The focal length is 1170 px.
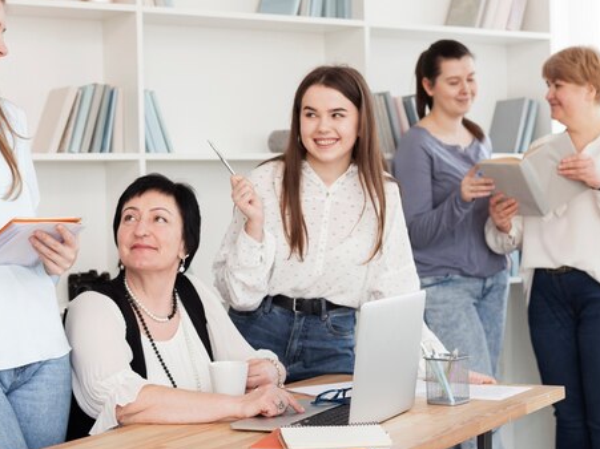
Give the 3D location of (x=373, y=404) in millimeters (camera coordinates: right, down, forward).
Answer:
(138, 341, 2228)

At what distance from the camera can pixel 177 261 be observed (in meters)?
2.65

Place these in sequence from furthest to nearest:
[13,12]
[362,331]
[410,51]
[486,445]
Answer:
[410,51] > [13,12] > [486,445] > [362,331]

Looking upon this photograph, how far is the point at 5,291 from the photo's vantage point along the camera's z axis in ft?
7.23

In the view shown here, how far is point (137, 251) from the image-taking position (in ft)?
8.40

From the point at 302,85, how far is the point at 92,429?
1.17 metres

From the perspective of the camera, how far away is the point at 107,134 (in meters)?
3.67

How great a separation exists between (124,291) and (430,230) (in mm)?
1537

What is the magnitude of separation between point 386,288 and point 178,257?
566 mm

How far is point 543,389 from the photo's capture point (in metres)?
2.63

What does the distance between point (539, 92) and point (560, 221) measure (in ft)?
3.08

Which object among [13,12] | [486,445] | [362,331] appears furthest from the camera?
[13,12]

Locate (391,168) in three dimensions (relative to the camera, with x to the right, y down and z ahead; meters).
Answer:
(0.32, -0.20, 4.06)

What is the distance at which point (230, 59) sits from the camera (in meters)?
4.17

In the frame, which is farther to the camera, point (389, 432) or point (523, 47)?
point (523, 47)

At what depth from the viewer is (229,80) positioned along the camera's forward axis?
4174 mm

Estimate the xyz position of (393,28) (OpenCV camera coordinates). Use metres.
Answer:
(0.34, -0.71, 4.24)

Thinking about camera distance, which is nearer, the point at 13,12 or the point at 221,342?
the point at 221,342

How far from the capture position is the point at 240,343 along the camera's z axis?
8.84 feet

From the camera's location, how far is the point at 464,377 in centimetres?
247

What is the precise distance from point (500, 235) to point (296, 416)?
1805mm

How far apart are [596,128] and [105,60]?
5.37 ft
